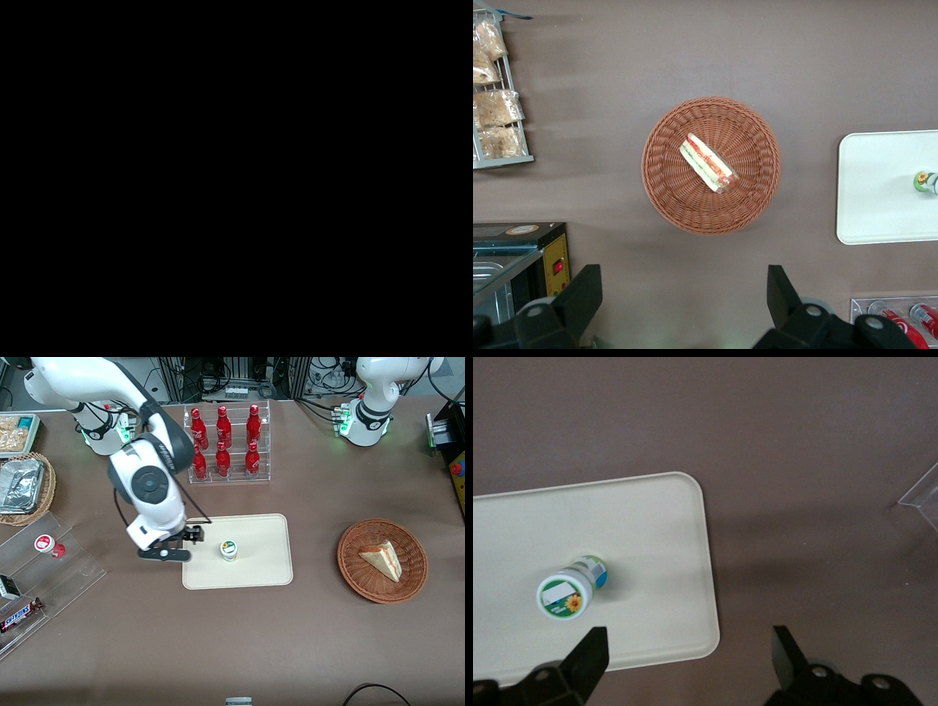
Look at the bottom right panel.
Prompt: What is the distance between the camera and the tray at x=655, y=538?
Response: Depth: 0.379 m.

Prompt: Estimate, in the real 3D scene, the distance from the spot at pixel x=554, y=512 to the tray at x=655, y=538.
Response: Straight line: 0.135 m.

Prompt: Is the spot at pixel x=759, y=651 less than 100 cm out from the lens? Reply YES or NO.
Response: YES.

